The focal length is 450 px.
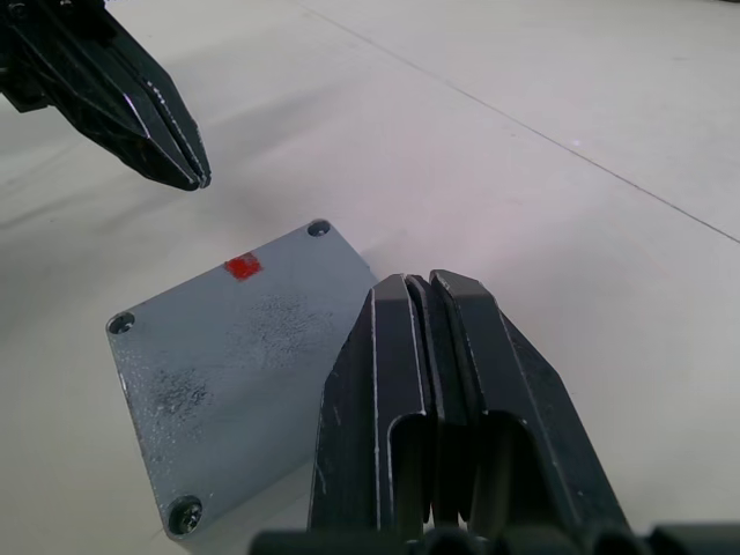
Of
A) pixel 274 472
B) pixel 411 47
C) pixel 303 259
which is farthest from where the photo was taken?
pixel 411 47

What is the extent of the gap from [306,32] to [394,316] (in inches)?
14.11

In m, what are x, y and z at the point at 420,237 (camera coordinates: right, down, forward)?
(0.022, -0.016, 0.200)

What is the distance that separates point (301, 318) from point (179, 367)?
3.4 centimetres

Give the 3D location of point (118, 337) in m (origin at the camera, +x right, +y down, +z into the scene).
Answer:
(-0.069, 0.017, 0.124)

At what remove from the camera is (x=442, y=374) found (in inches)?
2.56

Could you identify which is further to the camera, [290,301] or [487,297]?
[290,301]

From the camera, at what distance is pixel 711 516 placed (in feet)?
0.40

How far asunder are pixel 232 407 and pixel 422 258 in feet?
0.35

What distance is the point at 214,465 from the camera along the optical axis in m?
0.10

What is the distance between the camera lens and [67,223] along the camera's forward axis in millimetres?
223

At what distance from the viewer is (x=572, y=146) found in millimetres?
244

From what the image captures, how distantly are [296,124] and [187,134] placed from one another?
13.8 centimetres

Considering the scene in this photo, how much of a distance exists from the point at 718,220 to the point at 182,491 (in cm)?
23.5

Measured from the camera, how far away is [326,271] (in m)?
0.14

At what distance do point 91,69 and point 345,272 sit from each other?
95 mm

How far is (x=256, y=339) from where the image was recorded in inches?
4.78

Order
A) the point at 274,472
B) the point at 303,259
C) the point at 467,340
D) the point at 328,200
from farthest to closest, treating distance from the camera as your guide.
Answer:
the point at 328,200, the point at 303,259, the point at 274,472, the point at 467,340

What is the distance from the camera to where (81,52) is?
0.432 feet

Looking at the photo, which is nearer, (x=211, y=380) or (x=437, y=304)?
(x=437, y=304)

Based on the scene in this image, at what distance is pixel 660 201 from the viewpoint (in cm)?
21.1

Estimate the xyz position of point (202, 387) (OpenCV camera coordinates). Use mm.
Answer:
(-42, 28, 113)

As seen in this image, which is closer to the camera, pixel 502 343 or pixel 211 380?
pixel 502 343
